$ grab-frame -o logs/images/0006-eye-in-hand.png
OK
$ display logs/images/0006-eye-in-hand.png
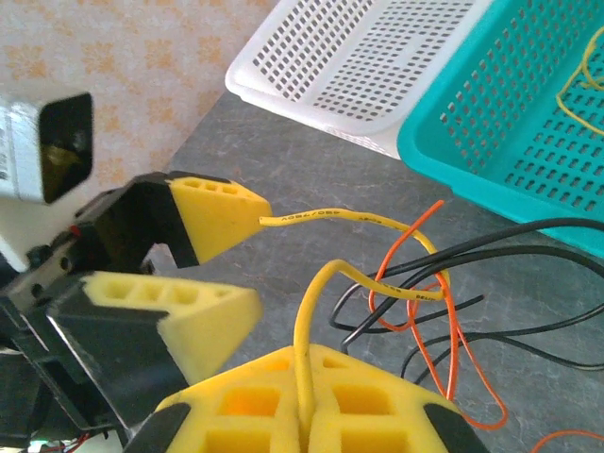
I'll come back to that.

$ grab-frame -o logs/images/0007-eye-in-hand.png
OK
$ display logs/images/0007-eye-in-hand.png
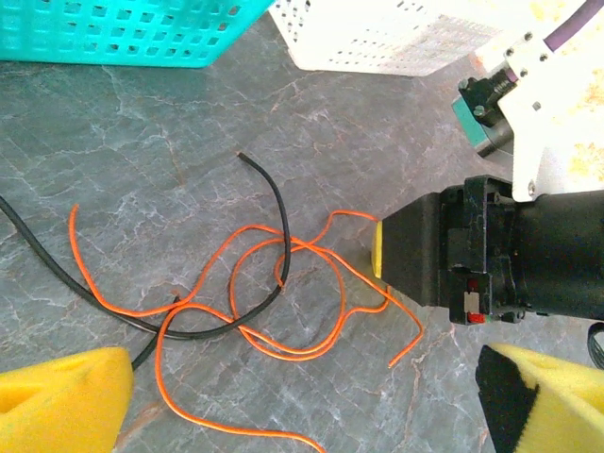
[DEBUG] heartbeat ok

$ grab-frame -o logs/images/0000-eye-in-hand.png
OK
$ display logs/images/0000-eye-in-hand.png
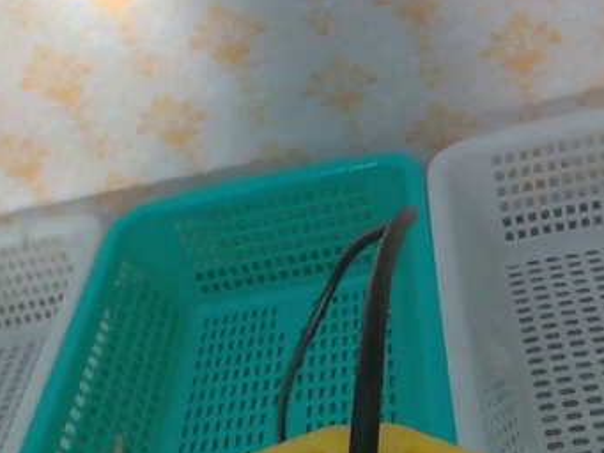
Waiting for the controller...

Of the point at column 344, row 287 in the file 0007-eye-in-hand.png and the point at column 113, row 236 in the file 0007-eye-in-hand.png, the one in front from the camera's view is the point at column 113, row 236 in the file 0007-eye-in-hand.png.
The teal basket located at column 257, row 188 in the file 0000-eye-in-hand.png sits fifty-seven centimetres from the camera.
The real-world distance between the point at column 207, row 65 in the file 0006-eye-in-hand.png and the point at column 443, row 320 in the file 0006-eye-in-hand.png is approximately sixty-one centimetres.
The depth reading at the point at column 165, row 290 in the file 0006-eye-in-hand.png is fourteen centimetres.
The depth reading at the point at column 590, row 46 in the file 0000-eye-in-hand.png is fifty-one centimetres.
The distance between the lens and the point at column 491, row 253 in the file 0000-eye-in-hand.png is fifty-five centimetres.
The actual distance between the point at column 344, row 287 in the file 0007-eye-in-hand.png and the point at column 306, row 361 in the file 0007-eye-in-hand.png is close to five centimetres.
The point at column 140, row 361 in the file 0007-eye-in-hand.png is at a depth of fifteen centimetres.
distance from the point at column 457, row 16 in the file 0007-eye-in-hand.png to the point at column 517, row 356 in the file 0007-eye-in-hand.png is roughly twenty-four centimetres
